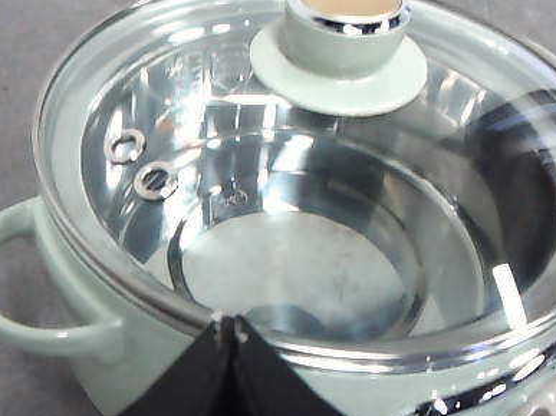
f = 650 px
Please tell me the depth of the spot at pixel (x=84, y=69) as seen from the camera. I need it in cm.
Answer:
29.9 centimetres
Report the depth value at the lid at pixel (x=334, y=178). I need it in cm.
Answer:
39.0 centimetres
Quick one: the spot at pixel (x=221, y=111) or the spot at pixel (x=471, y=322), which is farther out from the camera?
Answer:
the spot at pixel (x=221, y=111)
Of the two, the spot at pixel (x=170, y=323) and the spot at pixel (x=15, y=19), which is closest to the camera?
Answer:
the spot at pixel (x=170, y=323)
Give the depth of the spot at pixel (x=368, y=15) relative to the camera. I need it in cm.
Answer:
23.0 centimetres
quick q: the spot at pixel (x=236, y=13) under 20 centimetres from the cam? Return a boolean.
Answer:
false
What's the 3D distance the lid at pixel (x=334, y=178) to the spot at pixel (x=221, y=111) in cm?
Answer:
8.1 centimetres
